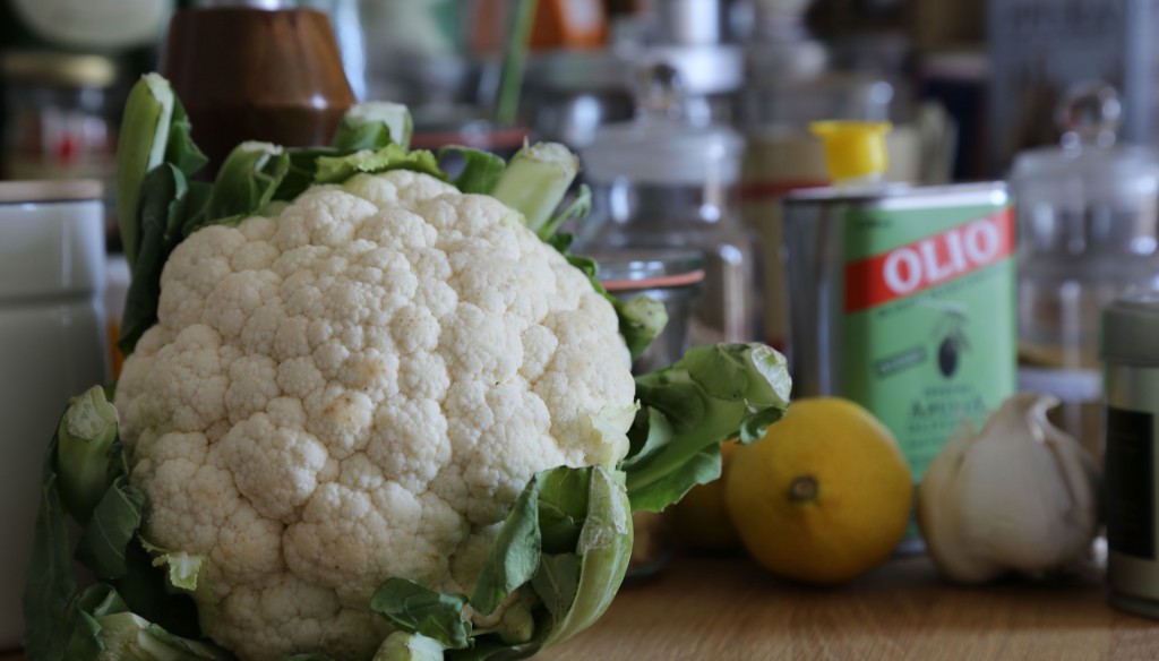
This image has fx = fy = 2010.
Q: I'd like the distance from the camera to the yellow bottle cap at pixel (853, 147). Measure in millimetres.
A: 859 mm
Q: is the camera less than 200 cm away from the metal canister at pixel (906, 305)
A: Yes
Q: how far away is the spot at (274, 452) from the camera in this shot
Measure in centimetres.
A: 66.8 cm
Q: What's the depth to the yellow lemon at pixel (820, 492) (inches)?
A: 30.8 in
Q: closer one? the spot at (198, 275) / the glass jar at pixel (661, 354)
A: The spot at (198, 275)
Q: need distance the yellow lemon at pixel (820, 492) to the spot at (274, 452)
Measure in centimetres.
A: 22.7 cm
